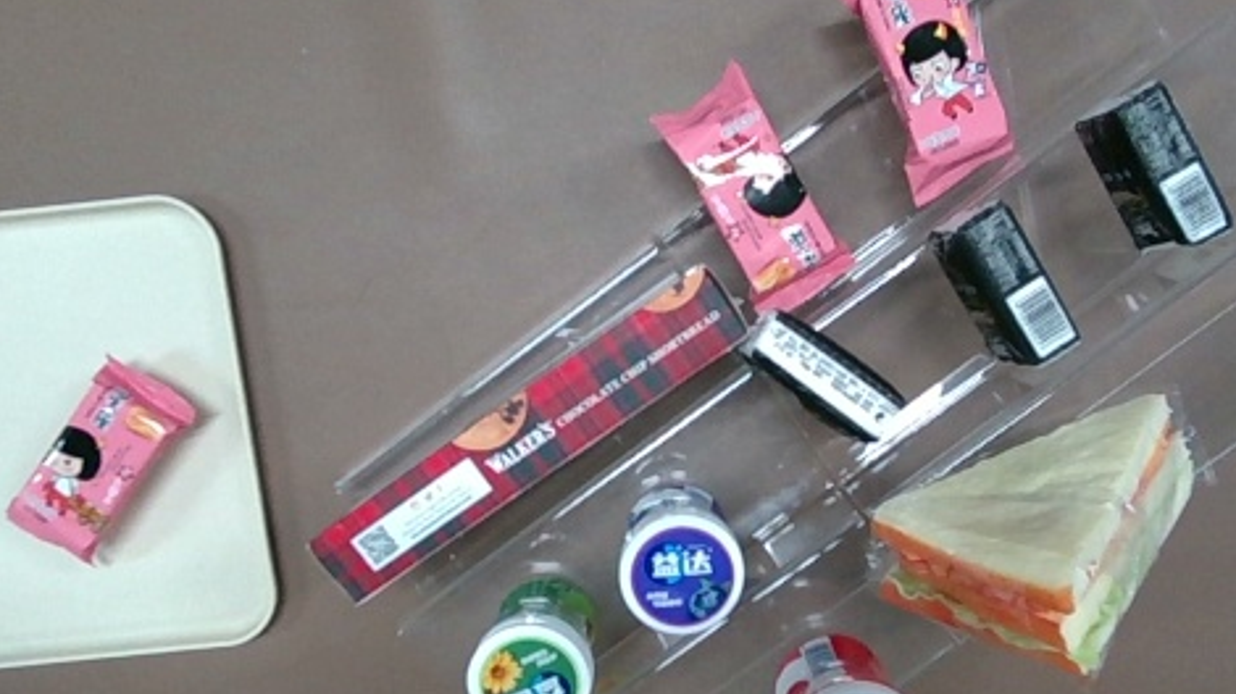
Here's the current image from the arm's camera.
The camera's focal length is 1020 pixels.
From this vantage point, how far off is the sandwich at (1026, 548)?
37.4 centimetres
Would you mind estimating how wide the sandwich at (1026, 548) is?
12.0 centimetres
